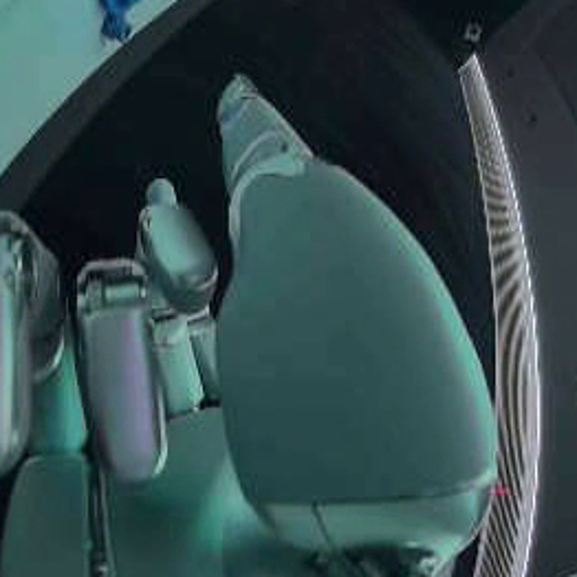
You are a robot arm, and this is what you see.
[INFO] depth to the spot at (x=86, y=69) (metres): 0.192
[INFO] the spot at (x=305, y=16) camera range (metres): 1.022
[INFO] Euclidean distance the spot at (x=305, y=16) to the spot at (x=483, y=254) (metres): 1.259
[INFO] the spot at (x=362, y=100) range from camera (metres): 1.080
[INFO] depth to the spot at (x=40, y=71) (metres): 0.136
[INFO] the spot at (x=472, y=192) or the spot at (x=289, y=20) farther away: spot at (x=472, y=192)
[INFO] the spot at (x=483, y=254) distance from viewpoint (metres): 1.363
